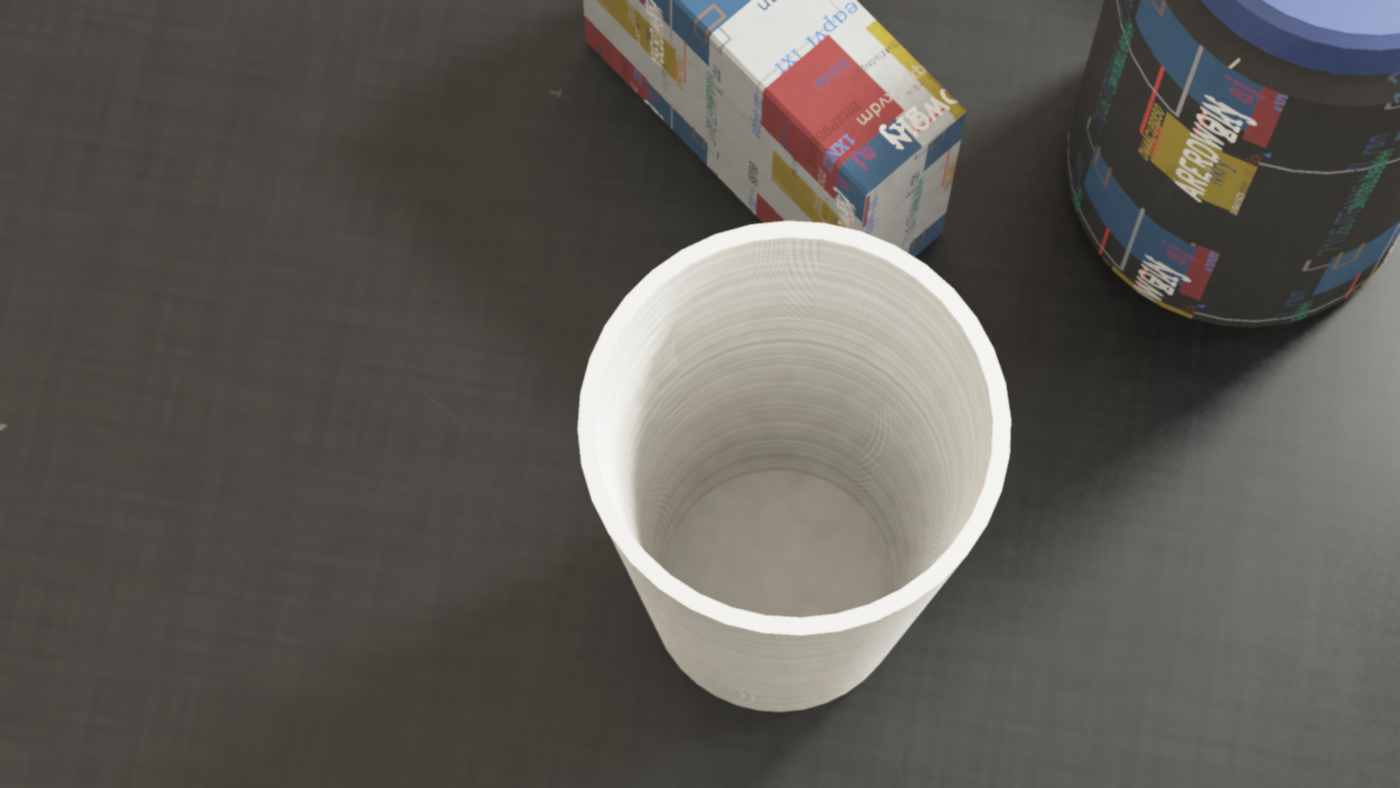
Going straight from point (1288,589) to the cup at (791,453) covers 10.7 cm.
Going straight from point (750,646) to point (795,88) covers 11.9 cm.
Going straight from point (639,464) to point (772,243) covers 6.3 cm.
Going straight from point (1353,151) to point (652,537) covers 15.9 cm.
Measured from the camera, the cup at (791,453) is 70.9 cm away.
